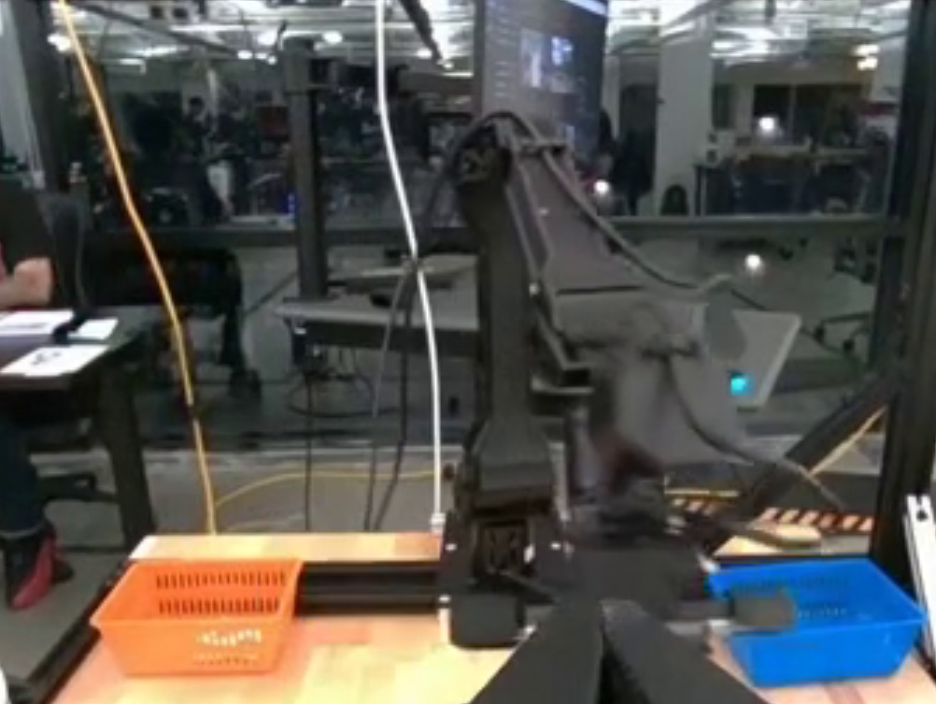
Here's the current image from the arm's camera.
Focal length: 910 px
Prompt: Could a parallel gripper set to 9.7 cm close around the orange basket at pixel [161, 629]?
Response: no

